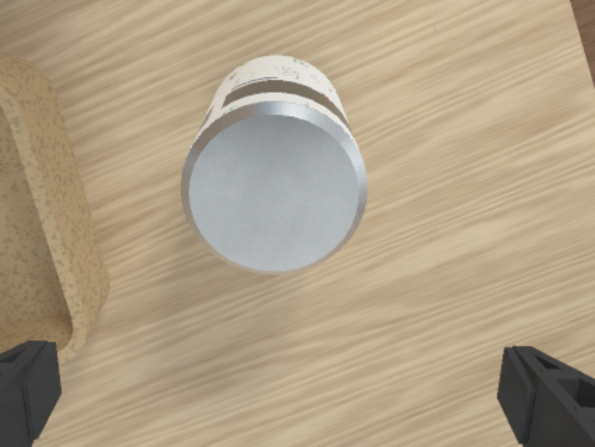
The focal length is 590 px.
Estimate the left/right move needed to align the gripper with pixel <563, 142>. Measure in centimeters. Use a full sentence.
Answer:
Compared with the fingertips, pixel <563, 142> sits off to the side by 16.1 centimeters to the right.
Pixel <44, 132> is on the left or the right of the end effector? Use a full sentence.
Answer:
Relative to my fingers, pixel <44, 132> is on my left.
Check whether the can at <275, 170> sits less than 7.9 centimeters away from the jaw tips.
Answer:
no
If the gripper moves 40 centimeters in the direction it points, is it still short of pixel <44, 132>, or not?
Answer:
no
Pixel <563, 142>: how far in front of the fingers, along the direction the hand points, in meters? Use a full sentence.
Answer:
Counting only the direction the gripper points, pixel <563, 142> is ahead of the jaw tips by 0.212 meters.
